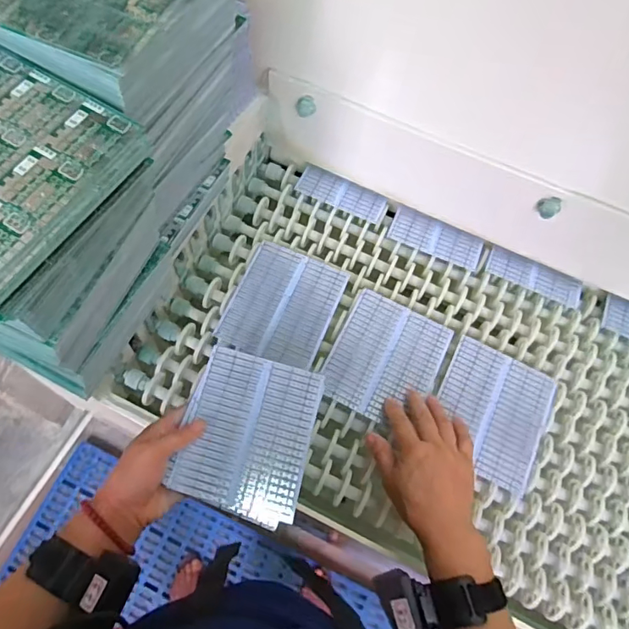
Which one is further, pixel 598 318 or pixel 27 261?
pixel 598 318

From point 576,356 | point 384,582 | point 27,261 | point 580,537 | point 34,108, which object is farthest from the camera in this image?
point 576,356

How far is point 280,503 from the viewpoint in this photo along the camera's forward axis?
17.85 inches

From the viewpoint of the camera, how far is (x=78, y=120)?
302mm

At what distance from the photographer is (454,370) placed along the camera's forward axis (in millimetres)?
590

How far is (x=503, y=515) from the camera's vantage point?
539mm

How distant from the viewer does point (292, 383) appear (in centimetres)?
50.1

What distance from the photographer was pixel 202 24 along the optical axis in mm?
351

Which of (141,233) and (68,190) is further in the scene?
(141,233)

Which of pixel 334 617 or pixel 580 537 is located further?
pixel 580 537

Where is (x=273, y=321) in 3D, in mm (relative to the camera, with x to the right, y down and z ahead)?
(-50, 8, 582)

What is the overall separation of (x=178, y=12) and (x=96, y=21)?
0.054m

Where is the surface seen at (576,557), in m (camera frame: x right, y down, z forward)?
(0.274, 0.256, 0.539)

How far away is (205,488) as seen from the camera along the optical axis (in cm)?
44.6

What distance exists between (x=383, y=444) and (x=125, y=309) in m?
0.291

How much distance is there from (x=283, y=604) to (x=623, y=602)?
1.164ft

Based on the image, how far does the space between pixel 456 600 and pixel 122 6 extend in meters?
0.517

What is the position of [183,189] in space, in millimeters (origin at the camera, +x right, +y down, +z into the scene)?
(-130, -123, 477)

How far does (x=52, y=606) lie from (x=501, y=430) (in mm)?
470

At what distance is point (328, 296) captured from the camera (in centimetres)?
60.4

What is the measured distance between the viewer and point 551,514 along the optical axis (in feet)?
1.800

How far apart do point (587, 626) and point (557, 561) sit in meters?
0.062

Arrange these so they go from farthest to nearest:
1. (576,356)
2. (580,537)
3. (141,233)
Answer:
1. (576,356)
2. (580,537)
3. (141,233)
